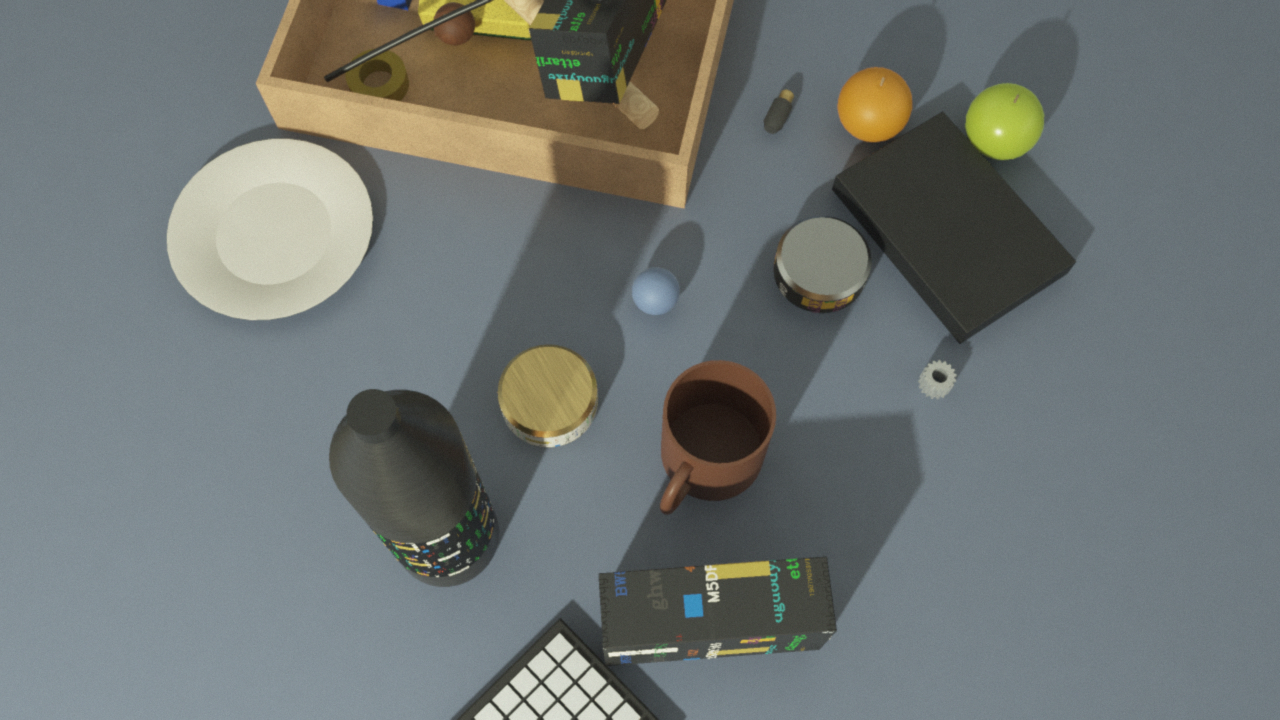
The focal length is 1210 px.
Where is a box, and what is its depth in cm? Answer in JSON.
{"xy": [952, 226], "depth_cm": 109.5}
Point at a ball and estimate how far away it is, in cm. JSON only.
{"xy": [655, 291], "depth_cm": 105.5}
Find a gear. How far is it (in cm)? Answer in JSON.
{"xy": [939, 373], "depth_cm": 106.0}
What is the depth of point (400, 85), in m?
1.157
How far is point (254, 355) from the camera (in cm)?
107.6
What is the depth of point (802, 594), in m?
0.902
